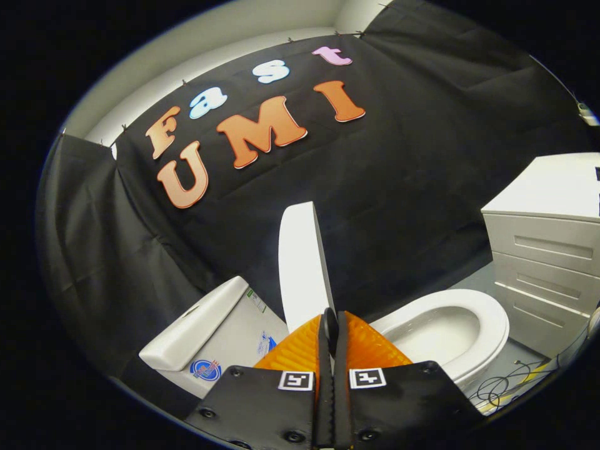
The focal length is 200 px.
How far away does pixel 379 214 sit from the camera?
930mm

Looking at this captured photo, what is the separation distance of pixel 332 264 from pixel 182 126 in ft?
3.979

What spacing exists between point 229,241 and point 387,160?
0.910m

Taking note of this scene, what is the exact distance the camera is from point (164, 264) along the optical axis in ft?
2.931

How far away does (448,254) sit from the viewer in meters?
0.920

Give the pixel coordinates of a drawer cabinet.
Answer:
[551,262]

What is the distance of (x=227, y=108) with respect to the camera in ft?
2.895

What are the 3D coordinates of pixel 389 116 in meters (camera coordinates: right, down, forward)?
(0.452, -0.686, 0.883)

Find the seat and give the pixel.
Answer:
[489,325]

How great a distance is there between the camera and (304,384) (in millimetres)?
58

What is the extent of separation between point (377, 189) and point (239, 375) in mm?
985

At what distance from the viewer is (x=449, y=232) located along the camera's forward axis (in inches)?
35.76

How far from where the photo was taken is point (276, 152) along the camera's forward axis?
91.1 centimetres

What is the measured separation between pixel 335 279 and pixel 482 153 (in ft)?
4.100

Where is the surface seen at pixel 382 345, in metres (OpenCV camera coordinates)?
(0.044, 0.079, 0.090)

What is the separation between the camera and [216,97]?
877mm
